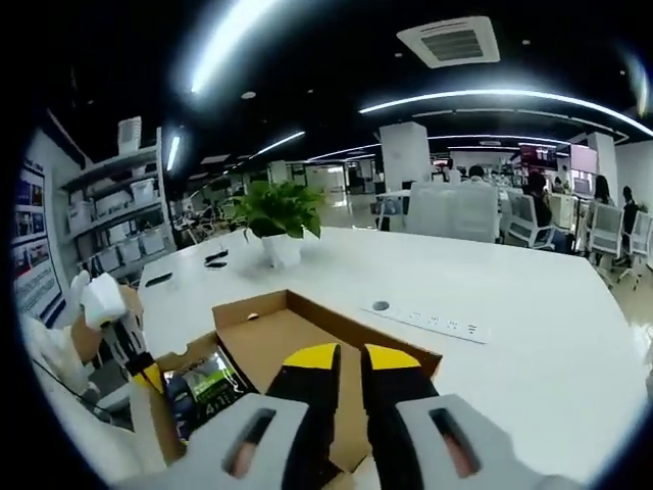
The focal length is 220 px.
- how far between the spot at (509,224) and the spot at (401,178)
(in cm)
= 352.6
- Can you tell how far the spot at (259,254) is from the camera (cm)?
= 95.8
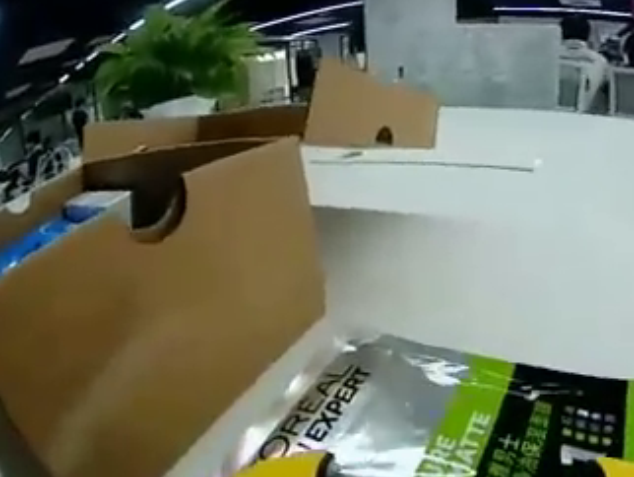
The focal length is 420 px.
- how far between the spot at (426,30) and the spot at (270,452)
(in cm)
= 121.4
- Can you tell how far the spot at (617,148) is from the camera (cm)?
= 46.2
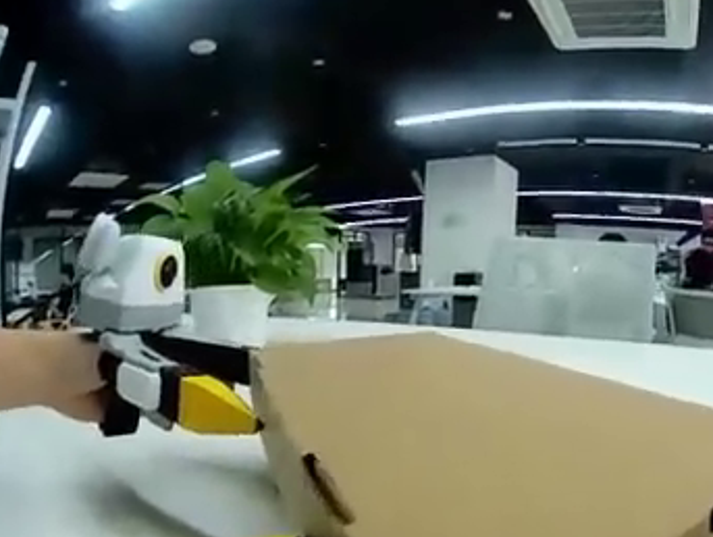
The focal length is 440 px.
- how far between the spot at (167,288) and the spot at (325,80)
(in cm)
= 366.4
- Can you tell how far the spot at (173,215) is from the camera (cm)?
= 75.6
